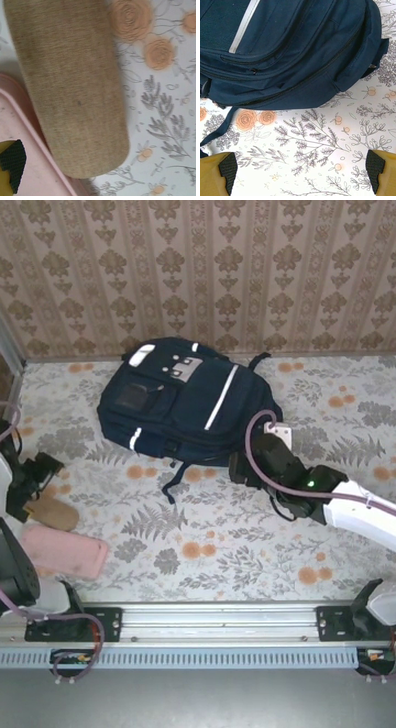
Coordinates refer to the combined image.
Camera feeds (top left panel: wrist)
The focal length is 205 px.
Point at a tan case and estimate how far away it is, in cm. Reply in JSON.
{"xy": [63, 69], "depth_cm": 12.4}
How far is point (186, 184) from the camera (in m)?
0.239
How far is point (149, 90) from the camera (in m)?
0.186
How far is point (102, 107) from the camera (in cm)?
14.1
